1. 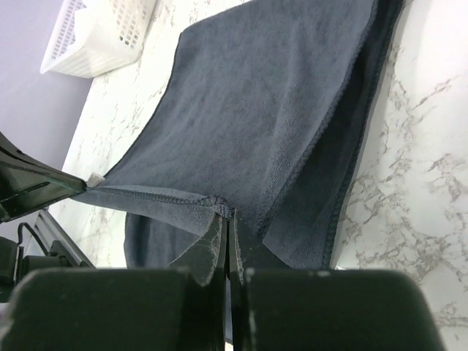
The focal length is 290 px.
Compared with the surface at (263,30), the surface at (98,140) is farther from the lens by 11.2 inches.
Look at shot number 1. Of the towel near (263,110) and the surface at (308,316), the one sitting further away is the towel near (263,110).
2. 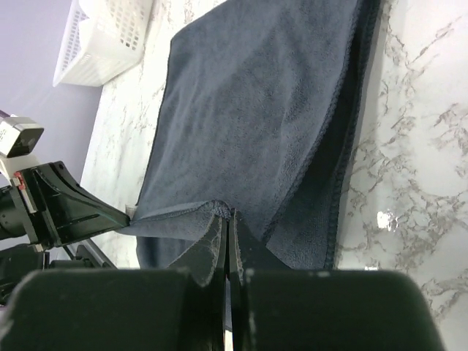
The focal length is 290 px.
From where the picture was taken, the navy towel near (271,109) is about 10.1 inches away.
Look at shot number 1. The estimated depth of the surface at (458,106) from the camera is 6.9 inches.
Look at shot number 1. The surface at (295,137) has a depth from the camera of 8.8 inches.
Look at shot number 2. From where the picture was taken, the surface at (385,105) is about 7.2 inches away.
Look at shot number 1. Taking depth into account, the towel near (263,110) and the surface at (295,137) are 2.4 inches apart.
